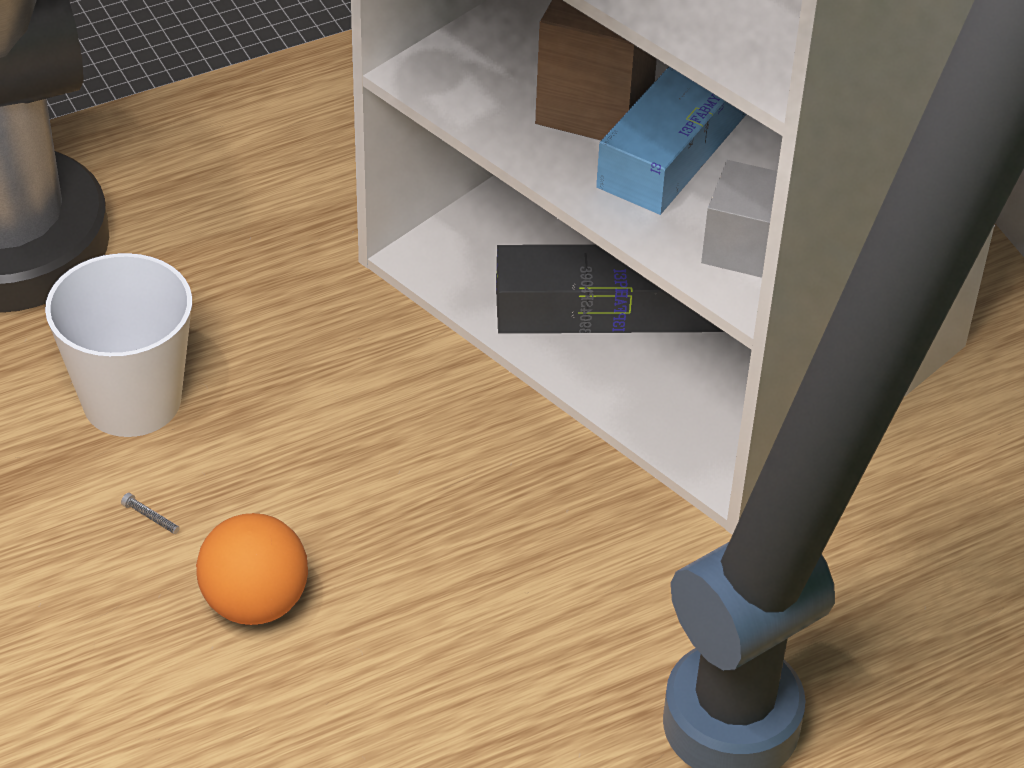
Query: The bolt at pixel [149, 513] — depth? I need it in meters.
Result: roughly 1.47 m
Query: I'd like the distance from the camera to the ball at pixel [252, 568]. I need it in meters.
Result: roughly 1.38 m
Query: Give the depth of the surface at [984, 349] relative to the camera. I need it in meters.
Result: roughly 1.60 m
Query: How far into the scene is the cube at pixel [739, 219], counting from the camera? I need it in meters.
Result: roughly 1.37 m
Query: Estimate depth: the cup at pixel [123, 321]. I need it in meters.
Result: roughly 1.54 m
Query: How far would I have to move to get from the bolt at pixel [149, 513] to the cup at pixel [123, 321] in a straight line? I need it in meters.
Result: roughly 0.14 m
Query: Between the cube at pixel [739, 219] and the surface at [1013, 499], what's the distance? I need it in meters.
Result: roughly 0.29 m
